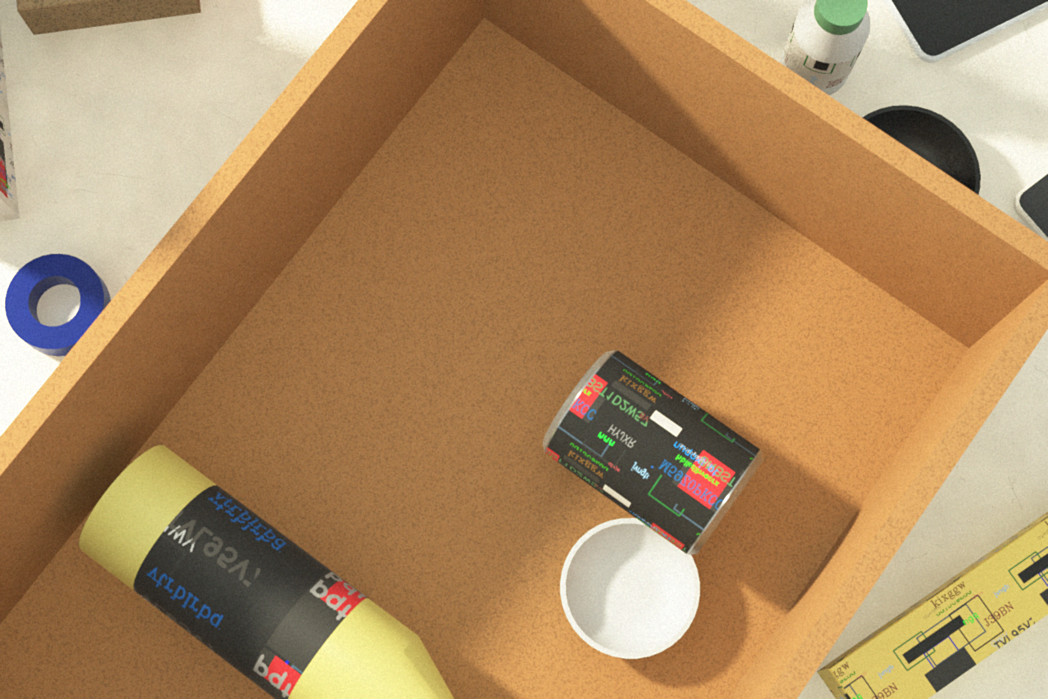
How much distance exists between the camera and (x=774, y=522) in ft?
3.283

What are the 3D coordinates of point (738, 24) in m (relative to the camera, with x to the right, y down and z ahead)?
(0.140, -0.212, 1.079)

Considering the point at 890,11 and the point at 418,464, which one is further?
the point at 890,11

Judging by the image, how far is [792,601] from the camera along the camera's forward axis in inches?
38.97

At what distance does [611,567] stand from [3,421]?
0.382 metres

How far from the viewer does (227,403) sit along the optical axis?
3.334 feet

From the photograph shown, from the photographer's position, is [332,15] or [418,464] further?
[332,15]

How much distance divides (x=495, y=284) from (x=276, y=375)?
0.147 metres

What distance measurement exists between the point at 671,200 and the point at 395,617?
31.2 cm

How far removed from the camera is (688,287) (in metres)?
1.035

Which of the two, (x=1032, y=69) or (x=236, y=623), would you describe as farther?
(x=1032, y=69)

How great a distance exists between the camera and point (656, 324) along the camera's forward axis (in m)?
1.029

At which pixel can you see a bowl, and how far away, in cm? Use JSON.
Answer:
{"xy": [629, 589], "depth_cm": 98.7}

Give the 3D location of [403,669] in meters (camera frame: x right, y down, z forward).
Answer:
(-0.067, 0.176, 0.913)

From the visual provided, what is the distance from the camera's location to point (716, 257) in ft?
3.410

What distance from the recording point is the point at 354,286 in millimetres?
1034

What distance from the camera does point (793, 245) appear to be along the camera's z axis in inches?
41.00

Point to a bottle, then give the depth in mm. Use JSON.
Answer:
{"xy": [827, 41], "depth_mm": 997}

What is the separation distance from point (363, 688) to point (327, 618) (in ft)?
0.143
